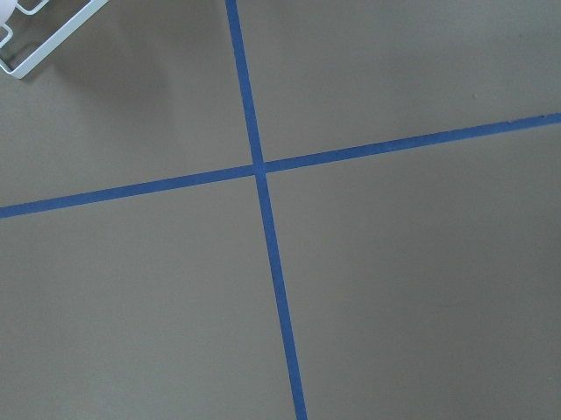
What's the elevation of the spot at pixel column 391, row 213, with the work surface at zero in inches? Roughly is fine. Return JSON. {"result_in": 0}
